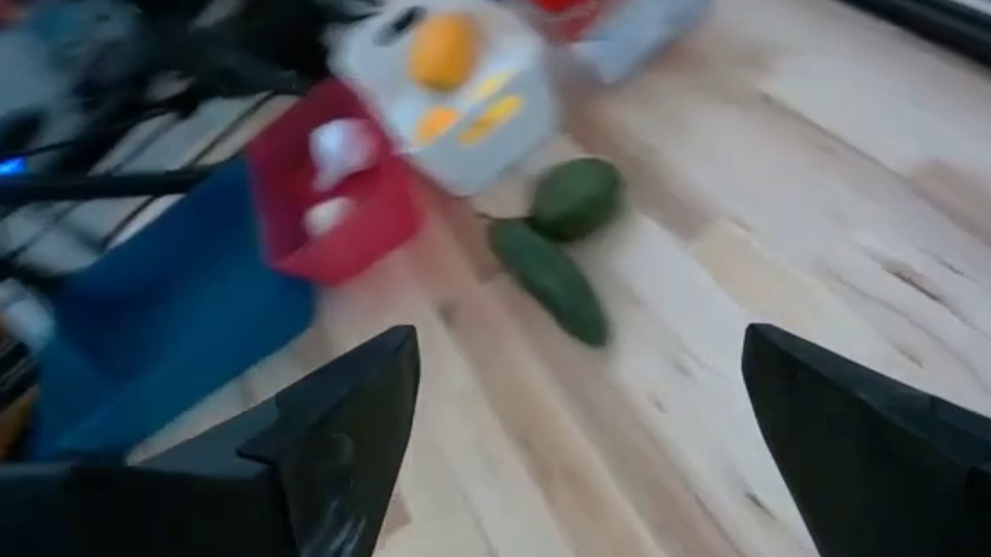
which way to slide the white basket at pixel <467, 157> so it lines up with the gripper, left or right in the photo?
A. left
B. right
B. right
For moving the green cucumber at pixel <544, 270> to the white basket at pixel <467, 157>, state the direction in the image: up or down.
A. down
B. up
B. up
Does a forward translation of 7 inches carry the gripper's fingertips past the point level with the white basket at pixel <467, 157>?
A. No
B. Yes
A. No
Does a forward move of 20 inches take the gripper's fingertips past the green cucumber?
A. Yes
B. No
A. Yes
